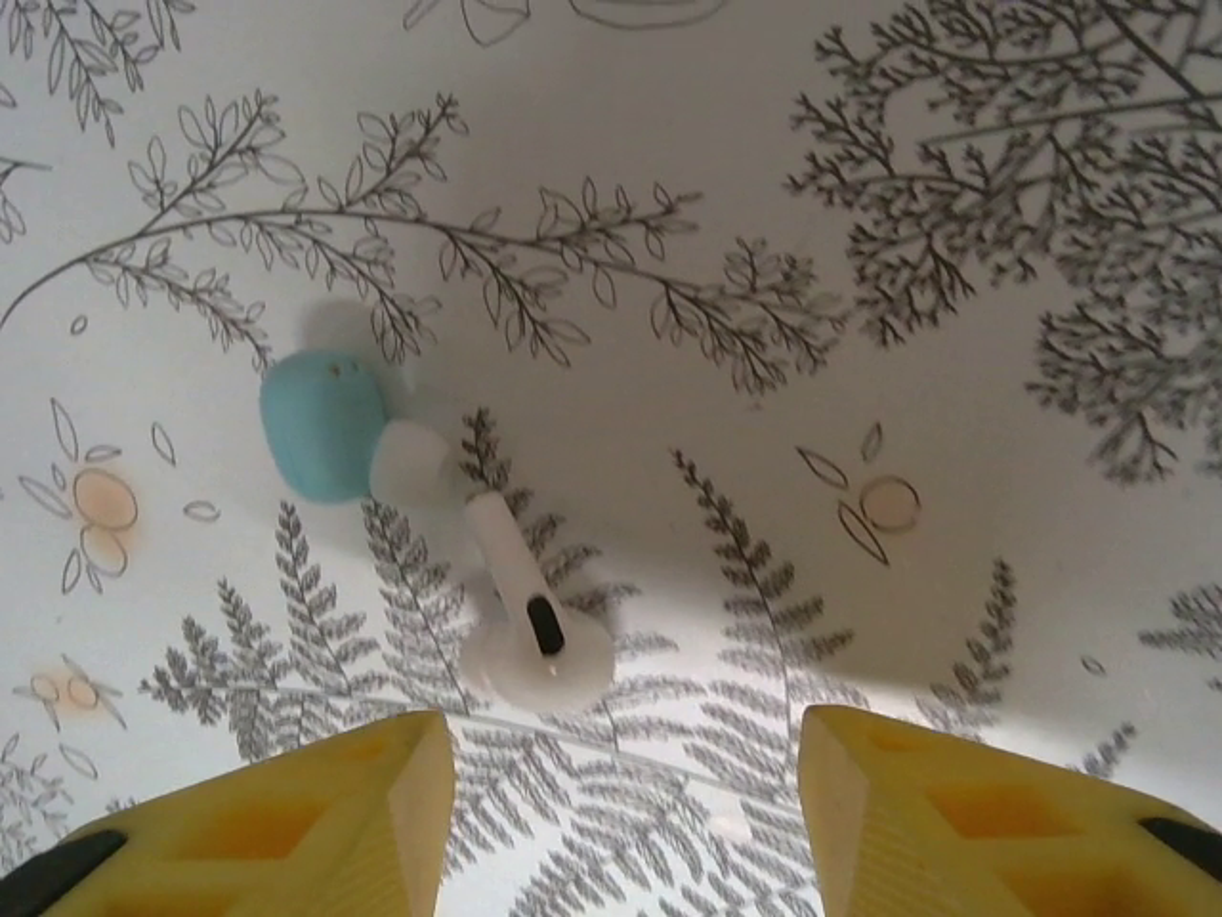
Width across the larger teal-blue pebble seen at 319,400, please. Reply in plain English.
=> About 1.6 cm, judging by the image.
